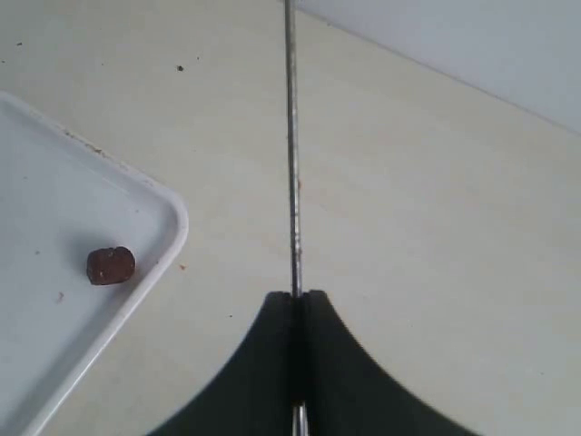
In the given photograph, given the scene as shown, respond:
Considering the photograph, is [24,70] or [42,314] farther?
[24,70]

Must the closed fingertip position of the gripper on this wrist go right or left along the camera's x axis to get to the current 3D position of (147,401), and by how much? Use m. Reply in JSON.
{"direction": "left", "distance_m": 0.077}

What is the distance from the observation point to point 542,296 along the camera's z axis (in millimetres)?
284

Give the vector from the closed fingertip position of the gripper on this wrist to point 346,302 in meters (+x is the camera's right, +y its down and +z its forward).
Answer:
(0.034, 0.029, 0.154)

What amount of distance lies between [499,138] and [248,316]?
0.747 ft

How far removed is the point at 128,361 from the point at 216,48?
239 mm

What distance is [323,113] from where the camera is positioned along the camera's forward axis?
1.109 feet

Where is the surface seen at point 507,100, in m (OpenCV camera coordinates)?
(0.172, -0.078, 0.354)

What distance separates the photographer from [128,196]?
0.964 feet

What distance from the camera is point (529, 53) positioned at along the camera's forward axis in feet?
1.017

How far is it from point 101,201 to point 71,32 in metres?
0.156

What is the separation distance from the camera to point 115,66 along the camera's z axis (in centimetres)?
34.4

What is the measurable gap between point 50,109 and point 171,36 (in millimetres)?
108

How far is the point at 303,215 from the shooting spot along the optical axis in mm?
298

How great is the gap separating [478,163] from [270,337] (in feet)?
0.919

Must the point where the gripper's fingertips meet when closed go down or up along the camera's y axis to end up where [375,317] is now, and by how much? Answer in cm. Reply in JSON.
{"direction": "down", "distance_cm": 3.7}

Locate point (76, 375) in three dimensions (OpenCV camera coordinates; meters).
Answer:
(-0.112, 0.092, 0.238)

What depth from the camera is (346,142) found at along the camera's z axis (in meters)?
0.328

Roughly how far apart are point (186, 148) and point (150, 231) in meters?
0.066

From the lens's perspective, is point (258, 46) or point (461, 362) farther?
point (258, 46)

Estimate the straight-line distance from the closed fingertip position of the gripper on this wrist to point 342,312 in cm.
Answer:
15.8

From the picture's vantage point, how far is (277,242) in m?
0.288

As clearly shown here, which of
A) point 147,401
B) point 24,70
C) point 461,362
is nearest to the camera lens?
point 147,401

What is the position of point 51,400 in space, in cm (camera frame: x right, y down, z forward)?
(-12.2, 10.3, 23.3)

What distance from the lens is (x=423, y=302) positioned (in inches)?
10.91

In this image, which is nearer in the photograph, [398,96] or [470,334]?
[470,334]

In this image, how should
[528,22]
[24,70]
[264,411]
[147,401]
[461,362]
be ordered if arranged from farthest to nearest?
1. [24,70]
2. [528,22]
3. [461,362]
4. [147,401]
5. [264,411]
